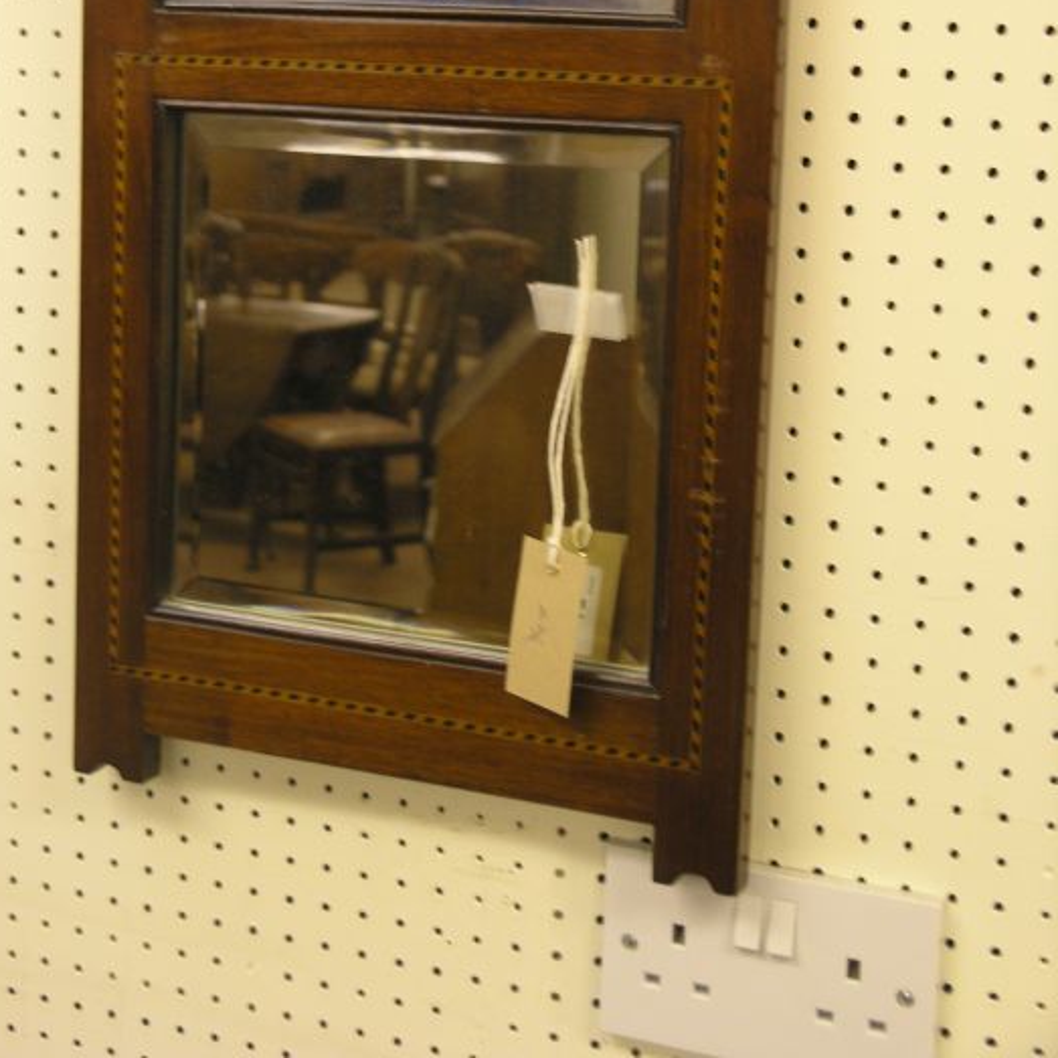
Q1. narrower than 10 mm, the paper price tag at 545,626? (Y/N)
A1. N

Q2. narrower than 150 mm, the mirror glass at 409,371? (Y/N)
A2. N

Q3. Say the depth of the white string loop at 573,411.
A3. I'd say 1195 mm.

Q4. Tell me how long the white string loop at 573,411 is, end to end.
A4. My estimate is 152 mm.

